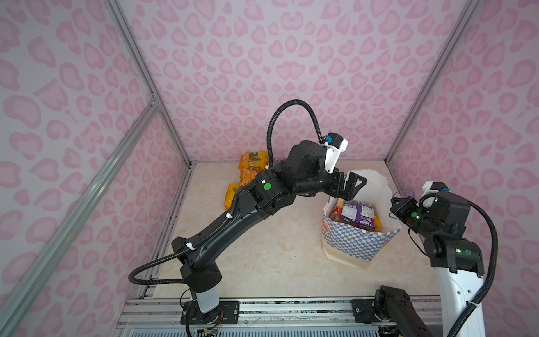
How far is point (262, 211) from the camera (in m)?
0.412
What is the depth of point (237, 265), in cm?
85.7
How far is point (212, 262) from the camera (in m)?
0.441
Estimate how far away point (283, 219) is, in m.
0.992
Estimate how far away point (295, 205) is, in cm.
103.9
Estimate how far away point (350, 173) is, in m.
0.487
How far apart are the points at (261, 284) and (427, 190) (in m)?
0.650
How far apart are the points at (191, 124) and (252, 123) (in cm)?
30.8
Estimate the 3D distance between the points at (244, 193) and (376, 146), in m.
1.020
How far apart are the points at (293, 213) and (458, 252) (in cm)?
66.0
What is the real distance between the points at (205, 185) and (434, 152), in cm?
109.9
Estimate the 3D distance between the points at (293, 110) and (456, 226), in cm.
78.3
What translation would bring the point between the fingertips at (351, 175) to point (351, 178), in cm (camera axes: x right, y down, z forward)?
-3.1, 0.7, -9.1
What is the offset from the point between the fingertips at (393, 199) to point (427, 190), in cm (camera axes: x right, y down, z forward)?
4.4, -3.3, -9.7
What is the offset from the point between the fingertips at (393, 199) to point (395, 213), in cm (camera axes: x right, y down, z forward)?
-4.8, 3.1, -9.9
